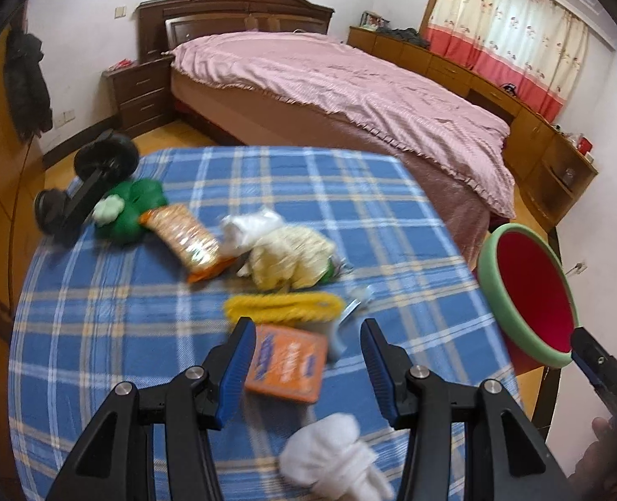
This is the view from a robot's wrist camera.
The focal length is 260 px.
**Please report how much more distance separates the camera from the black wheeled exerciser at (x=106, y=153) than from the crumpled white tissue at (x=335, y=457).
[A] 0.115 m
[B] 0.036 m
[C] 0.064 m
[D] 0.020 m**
[A]

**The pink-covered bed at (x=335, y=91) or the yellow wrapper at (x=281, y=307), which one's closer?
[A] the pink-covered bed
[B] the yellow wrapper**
[B]

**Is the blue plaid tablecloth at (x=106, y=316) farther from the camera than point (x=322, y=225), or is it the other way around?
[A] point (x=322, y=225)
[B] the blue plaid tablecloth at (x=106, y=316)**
[A]

